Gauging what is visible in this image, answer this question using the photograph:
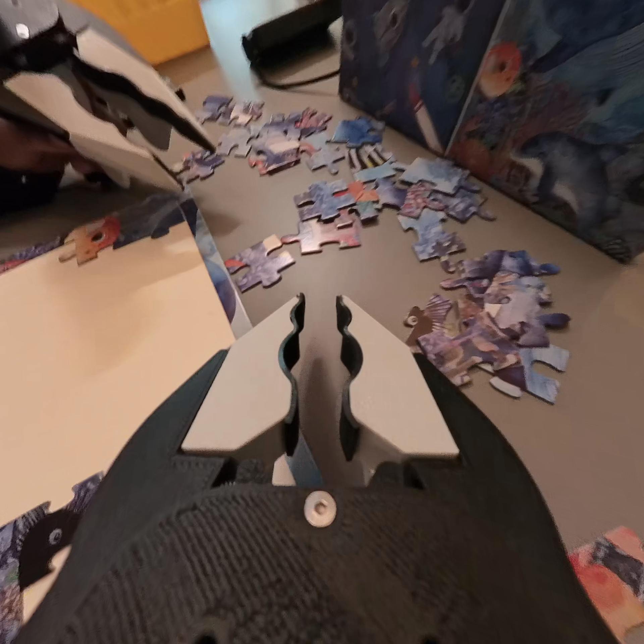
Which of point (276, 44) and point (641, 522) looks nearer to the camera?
point (641, 522)

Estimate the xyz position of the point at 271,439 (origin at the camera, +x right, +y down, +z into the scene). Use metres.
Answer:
(-0.013, 0.030, 0.068)

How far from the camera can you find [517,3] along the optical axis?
0.157 meters

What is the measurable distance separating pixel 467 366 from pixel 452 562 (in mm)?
131

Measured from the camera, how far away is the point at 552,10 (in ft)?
0.485

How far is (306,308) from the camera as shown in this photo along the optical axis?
18.7 cm

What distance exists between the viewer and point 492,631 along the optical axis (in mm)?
37

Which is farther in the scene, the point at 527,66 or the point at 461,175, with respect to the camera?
the point at 461,175

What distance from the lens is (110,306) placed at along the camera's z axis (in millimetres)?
203

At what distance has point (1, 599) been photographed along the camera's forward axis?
0.433ft

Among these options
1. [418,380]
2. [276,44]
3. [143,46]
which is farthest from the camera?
[143,46]

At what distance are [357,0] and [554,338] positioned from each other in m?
0.308

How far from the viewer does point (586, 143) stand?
0.532 feet

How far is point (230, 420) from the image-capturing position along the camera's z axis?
70mm

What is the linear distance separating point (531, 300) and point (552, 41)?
147 mm

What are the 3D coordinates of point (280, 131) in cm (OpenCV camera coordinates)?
(-4.2, -19.4, 27.6)

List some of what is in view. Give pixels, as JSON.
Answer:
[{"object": "cable", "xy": [302, 83]}]

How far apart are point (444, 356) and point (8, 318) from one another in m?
0.319
